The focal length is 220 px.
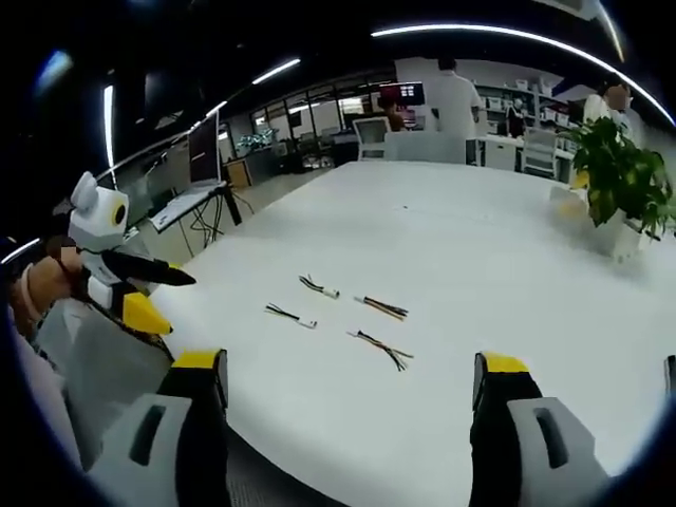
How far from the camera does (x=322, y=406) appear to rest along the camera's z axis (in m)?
0.20

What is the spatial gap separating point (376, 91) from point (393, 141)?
3929 millimetres

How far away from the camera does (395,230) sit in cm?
47.8

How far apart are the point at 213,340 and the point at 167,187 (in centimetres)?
548.6

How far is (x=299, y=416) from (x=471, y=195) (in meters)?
0.68

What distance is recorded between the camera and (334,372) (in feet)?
0.77

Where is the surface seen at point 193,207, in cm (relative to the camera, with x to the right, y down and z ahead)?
(-43.9, -13.7, 53.2)

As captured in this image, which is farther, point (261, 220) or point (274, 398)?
point (261, 220)

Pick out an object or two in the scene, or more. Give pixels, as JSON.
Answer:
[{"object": "plant", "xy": [623, 180]}]

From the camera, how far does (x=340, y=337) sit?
27.7cm

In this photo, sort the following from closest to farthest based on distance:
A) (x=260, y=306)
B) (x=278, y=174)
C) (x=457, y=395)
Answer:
(x=457, y=395)
(x=260, y=306)
(x=278, y=174)

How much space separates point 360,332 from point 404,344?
0.06 meters

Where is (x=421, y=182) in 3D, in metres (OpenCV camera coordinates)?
(0.276, -0.256, 0.727)

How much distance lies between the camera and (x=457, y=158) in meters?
0.92

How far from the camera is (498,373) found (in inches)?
2.56

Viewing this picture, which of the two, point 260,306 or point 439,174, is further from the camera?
point 439,174

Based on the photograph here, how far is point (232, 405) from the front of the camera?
0.666ft

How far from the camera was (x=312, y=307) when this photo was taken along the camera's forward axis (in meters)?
0.33
